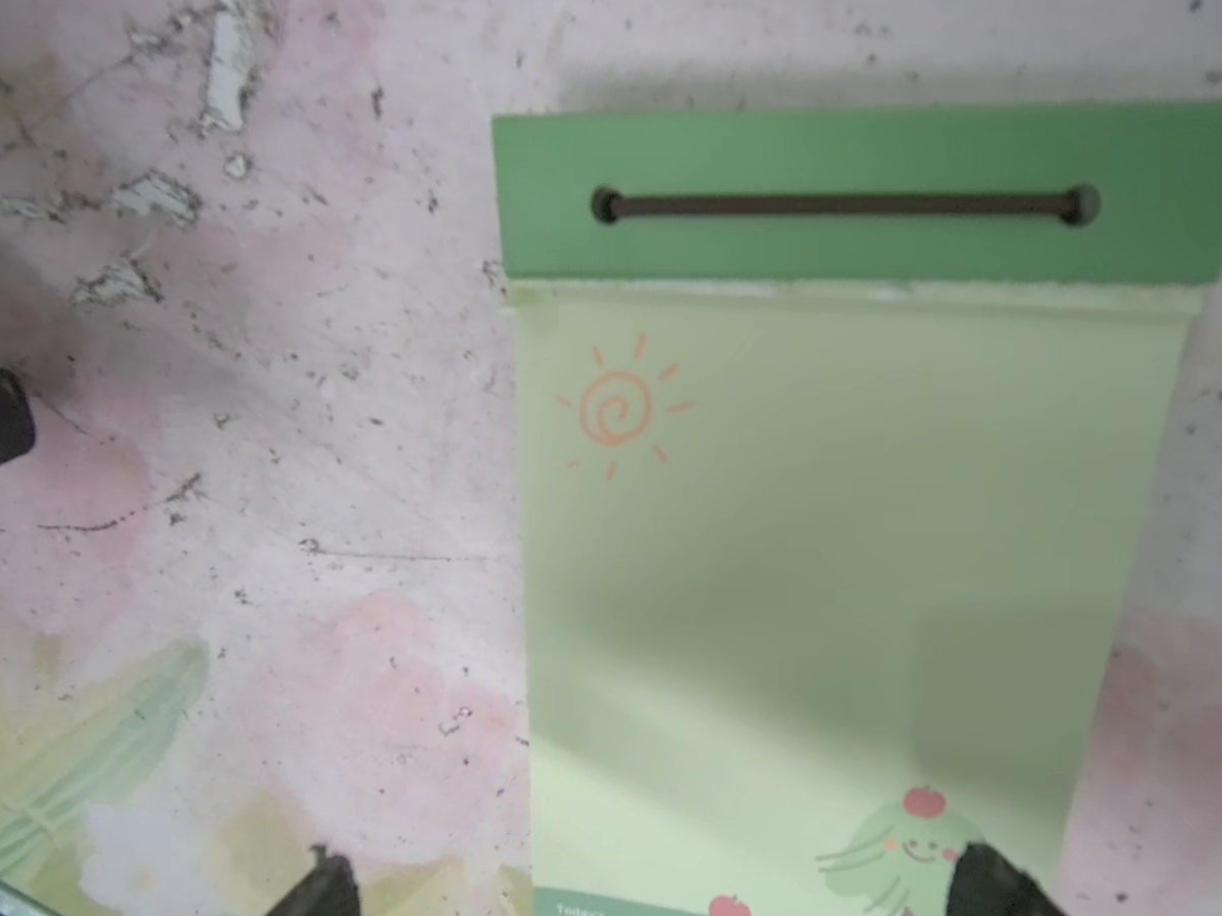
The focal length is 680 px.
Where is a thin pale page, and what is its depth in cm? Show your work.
Pixel: (835, 480)
Edge pixels: (530, 663), (1103, 663)
Size in pixels = 1103 − 530 = 573 px
Real size ≈ 9.1 cm
Depth = focal length × real size / size in pixels = 680 × 9.1 / 573 = 10.8 cm
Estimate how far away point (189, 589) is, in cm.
14.8
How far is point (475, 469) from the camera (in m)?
0.127
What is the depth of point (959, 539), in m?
0.100
